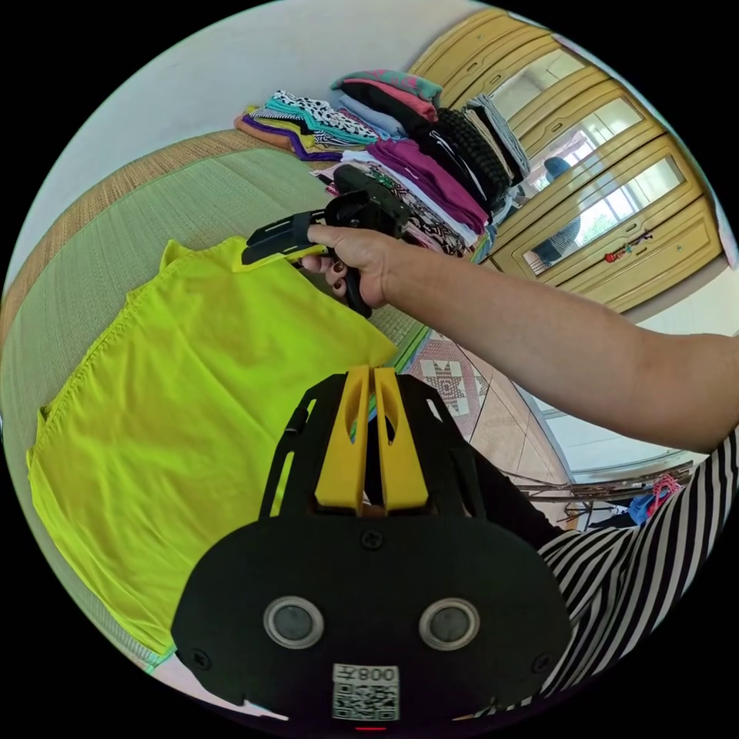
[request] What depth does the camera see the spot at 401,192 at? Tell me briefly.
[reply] The spot at 401,192 is at a depth of 462 millimeters.
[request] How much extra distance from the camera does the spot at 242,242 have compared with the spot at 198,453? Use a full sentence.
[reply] The spot at 242,242 sits deeper in the scene than the spot at 198,453, by 97 millimeters.
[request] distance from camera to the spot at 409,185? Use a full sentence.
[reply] The distance between the lens and the spot at 409,185 is 439 millimeters.
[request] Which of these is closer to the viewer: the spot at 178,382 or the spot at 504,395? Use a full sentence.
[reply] Between the spot at 178,382 and the spot at 504,395, the one that comes first in depth is the spot at 178,382.
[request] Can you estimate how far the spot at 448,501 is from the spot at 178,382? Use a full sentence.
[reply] Measured in 3D, the distance from the spot at 178,382 to the spot at 448,501 is 344 millimeters.
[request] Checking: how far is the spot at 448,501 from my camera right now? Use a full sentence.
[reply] Along the camera's viewing axis, the spot at 448,501 is 60 millimeters out.
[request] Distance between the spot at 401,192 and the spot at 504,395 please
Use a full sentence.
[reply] Taking depth into account, the spot at 401,192 and the spot at 504,395 are 1879 millimeters apart.
